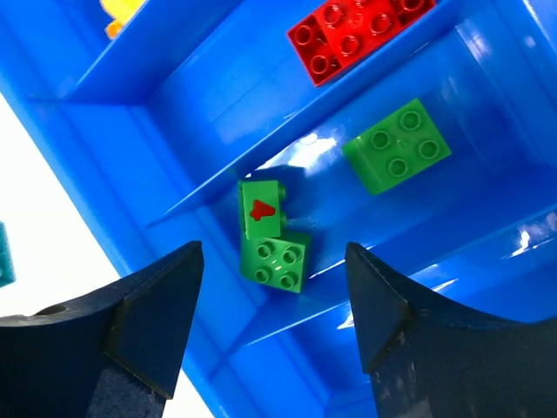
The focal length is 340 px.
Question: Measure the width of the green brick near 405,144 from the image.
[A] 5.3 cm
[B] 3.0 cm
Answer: [B] 3.0 cm

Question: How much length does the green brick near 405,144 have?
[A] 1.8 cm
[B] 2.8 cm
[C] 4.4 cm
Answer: [C] 4.4 cm

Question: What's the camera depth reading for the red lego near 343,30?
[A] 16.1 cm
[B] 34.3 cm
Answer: [A] 16.1 cm

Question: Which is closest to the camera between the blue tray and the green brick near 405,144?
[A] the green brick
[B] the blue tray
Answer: [A] the green brick

